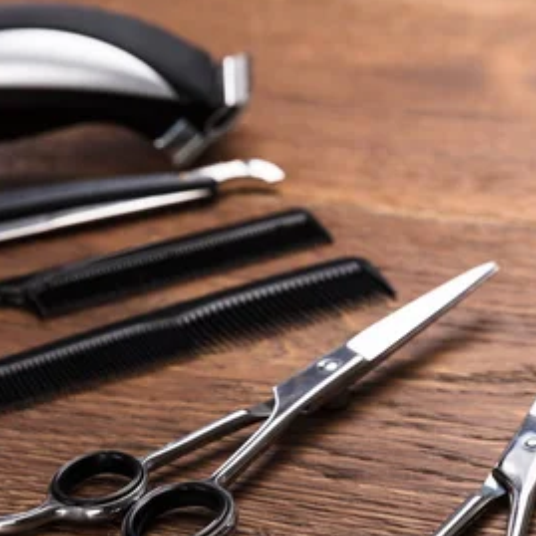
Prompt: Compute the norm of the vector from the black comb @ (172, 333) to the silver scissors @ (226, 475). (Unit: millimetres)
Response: Around 78 millimetres.

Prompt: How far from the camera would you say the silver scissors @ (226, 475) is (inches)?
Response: Close to 21.1 inches.

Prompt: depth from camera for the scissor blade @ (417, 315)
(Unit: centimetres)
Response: The scissor blade @ (417, 315) sits about 59.4 centimetres away.

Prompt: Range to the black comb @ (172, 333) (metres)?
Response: Its depth is about 0.603 metres.

